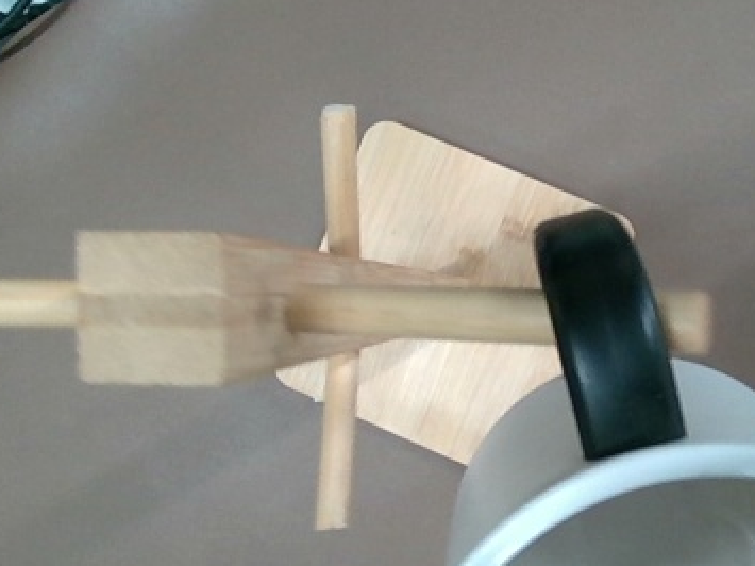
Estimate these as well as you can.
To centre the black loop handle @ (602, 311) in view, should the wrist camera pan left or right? Right.
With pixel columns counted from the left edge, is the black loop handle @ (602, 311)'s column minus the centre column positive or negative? Positive.
